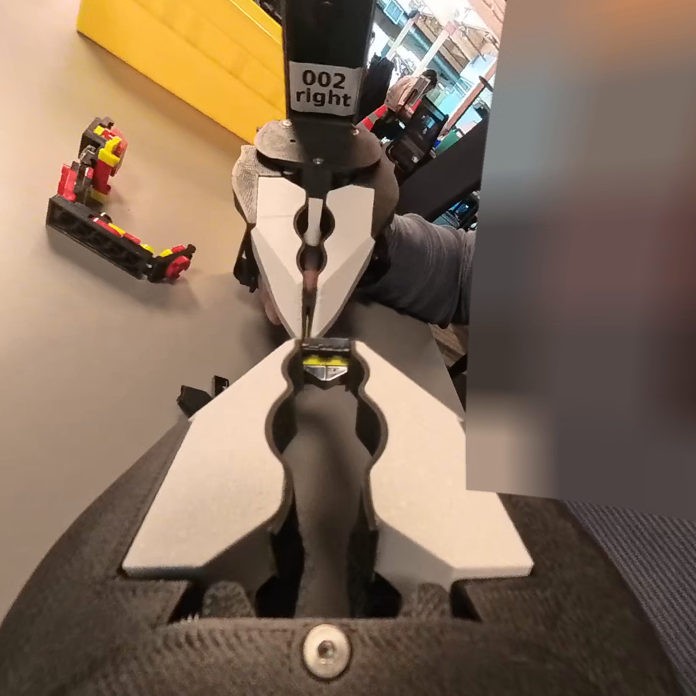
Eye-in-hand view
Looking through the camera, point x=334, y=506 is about 190 millimeters away.
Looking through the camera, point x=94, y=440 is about 137 millimeters away.
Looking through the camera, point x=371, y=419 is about 102 millimeters away.
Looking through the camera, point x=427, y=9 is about 5425 millimeters away.
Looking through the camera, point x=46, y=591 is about 55 millimeters away.
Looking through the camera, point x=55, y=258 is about 183 millimeters away.
